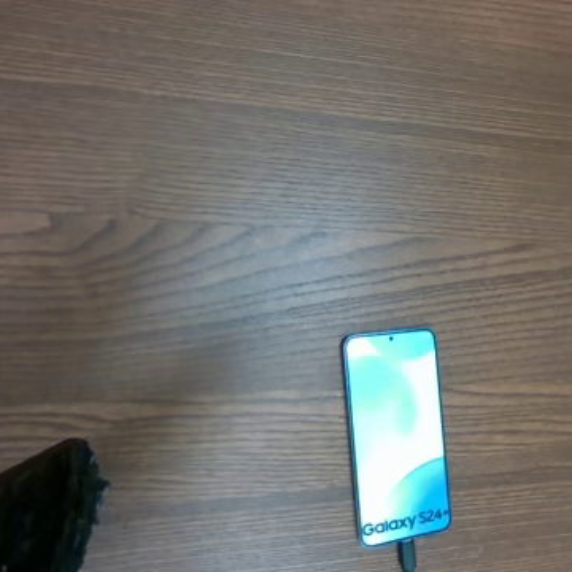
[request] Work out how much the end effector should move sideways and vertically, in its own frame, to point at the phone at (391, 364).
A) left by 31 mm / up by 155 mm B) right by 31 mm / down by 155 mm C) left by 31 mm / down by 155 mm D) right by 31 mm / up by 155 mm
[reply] B
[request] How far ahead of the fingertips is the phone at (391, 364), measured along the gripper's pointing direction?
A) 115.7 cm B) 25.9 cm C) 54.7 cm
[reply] B
